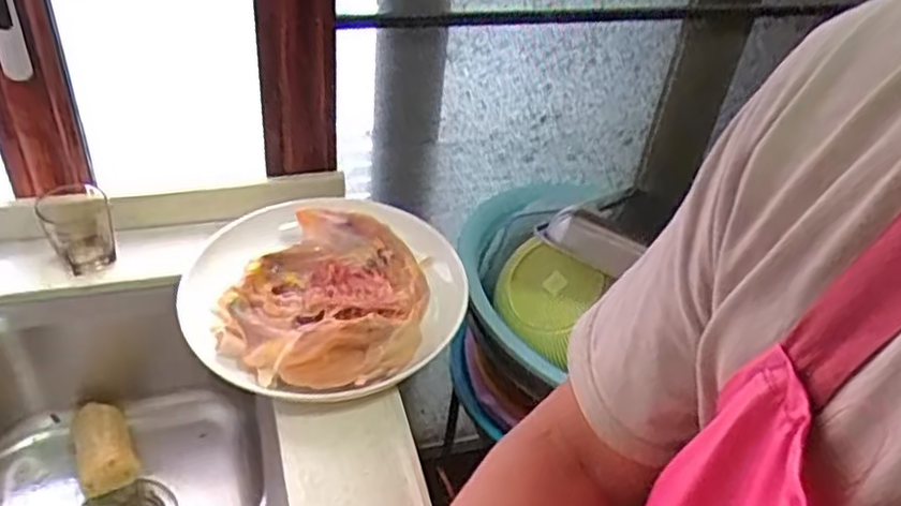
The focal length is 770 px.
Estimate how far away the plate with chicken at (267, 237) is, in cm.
80.7
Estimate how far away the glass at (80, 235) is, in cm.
87.3
